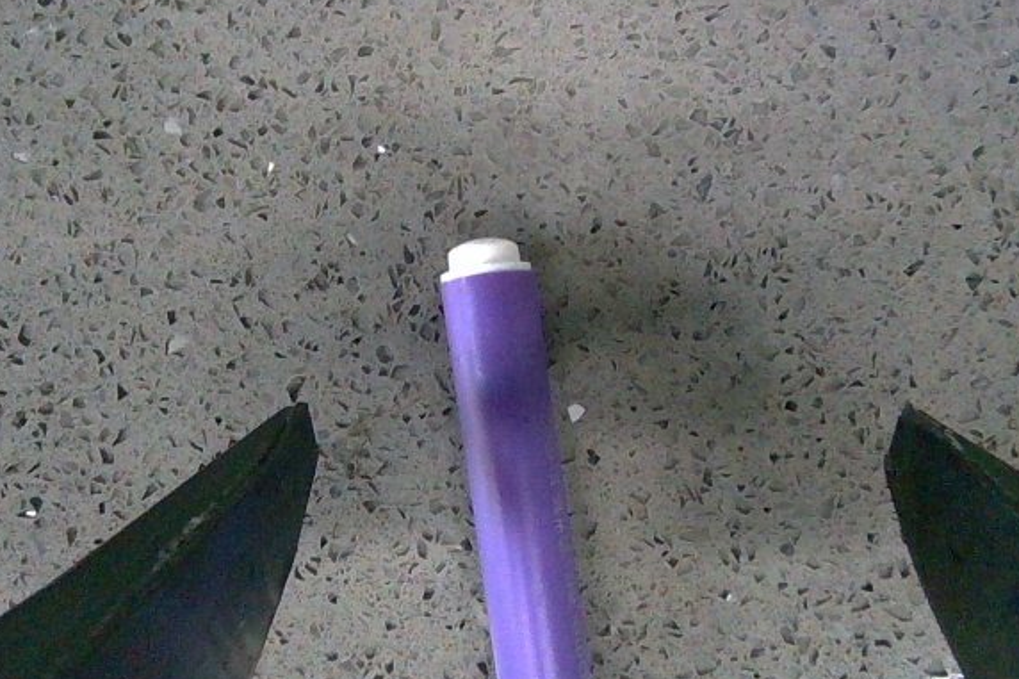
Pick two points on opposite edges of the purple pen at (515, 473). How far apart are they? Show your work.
Actual size ~ 1.6 cm
Opposite edges: (466, 480), (562, 467)
Apparent size = sqrt((562 - 466)**2 + (480 - 467)**2) = 97 px
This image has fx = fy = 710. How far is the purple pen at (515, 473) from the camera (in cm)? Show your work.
Distance = focal length * actual size / apparent size = 710 * 1.6 / 97 = 11.7 cm
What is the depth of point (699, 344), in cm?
12.9
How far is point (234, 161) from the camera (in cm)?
13.3
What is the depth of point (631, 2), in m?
0.135
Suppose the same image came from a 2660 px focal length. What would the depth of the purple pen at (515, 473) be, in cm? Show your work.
Distance = focal length * actual size / apparent size = 2660 * 1.6 / 97 = 43.9 cm
